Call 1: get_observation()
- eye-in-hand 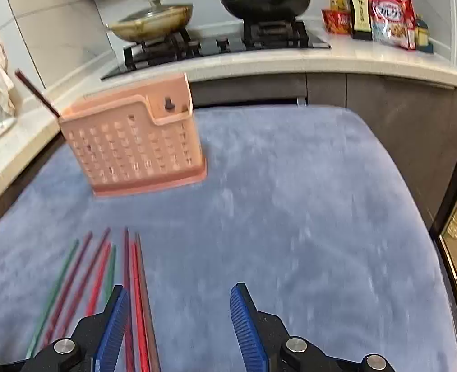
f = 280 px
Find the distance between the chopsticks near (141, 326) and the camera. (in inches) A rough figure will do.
9 inches.
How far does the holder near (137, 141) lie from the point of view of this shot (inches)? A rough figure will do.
14 inches.
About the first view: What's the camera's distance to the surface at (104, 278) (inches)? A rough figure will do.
11 inches.
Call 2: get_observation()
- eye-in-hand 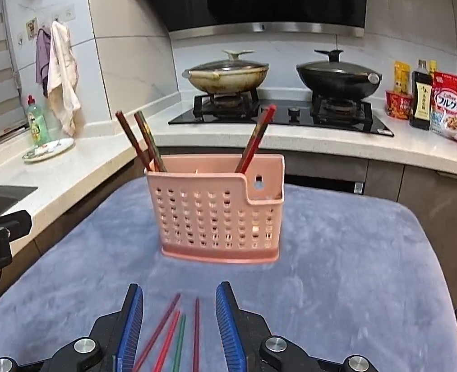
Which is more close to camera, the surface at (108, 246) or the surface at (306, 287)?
The surface at (306, 287).
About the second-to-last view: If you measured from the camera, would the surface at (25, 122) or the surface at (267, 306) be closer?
The surface at (267, 306).
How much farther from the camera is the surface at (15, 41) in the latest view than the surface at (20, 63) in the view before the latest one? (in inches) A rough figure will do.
4 inches.
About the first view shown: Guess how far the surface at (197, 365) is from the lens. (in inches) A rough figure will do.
8 inches.
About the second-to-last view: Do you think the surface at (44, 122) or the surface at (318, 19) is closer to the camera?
The surface at (44, 122).
